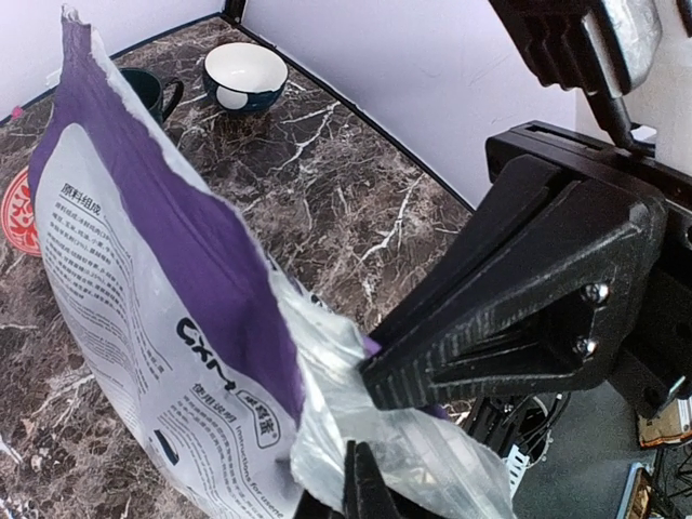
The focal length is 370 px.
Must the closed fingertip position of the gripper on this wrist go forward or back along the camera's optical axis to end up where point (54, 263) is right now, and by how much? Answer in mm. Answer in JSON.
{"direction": "forward", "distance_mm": 41}

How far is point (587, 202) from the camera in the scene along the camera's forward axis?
0.075 metres

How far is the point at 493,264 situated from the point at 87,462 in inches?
14.35

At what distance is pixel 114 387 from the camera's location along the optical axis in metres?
0.180

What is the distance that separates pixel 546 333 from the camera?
100 mm

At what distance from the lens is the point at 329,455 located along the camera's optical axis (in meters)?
0.079

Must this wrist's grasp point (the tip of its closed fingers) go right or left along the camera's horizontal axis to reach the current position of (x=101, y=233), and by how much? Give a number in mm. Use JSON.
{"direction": "left", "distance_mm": 96}

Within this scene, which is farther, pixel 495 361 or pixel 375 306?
pixel 375 306

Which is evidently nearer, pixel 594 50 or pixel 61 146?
pixel 594 50

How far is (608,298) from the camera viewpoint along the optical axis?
7.4 cm

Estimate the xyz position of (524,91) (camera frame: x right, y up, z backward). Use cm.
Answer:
(26.4, 23.8, -43.8)

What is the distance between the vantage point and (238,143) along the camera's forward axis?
1.477 feet

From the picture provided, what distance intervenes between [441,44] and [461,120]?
124mm

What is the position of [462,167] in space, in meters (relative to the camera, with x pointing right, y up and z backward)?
(0.210, 0.157, -0.586)

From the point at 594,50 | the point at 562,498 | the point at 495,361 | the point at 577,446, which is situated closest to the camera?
the point at 594,50

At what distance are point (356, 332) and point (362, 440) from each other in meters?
0.028

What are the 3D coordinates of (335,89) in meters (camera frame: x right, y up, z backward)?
(-0.002, 0.311, -0.626)

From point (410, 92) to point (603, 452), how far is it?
0.687 meters

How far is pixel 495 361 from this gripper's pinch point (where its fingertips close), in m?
0.050

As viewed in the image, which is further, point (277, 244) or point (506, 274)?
point (277, 244)

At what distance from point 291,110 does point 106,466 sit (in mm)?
496

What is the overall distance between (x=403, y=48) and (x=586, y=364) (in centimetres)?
54.7

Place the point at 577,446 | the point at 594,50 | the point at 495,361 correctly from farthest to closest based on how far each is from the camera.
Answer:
1. the point at 577,446
2. the point at 495,361
3. the point at 594,50

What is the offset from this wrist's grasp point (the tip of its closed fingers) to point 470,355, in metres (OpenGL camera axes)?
(0.035, 0.027, -0.006)

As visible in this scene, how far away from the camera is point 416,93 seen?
1.785 feet

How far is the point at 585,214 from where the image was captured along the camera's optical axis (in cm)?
7.3

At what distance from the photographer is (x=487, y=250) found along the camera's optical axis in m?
0.087
